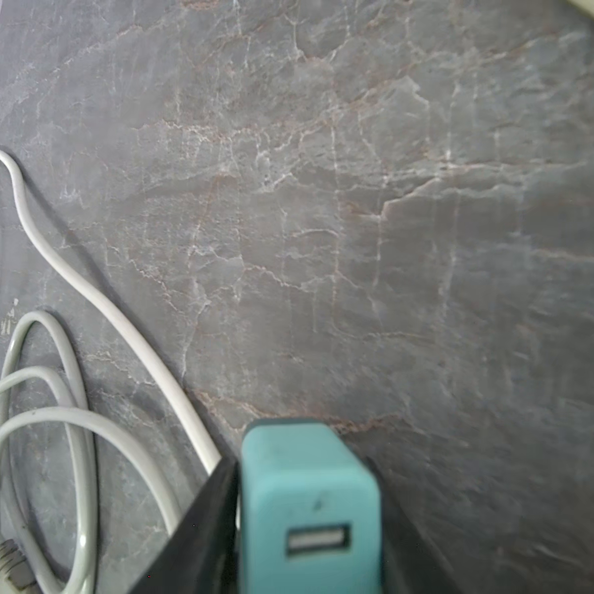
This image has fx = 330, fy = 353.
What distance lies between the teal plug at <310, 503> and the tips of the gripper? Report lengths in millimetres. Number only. 35
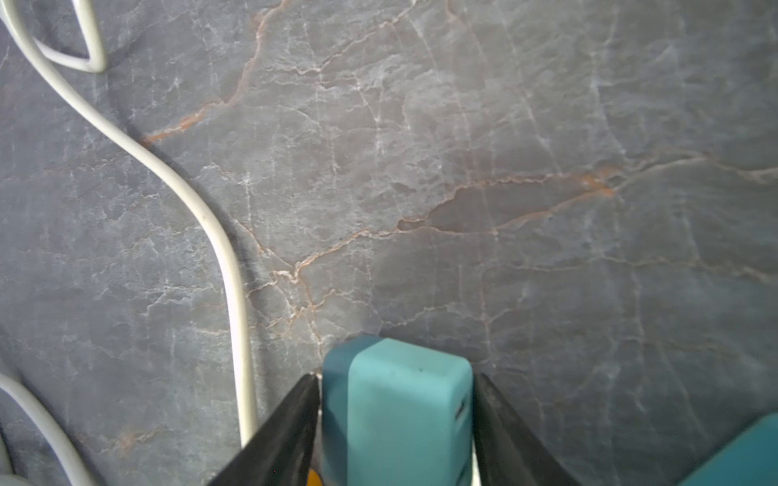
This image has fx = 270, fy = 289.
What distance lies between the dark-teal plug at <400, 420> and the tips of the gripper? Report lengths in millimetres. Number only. 17
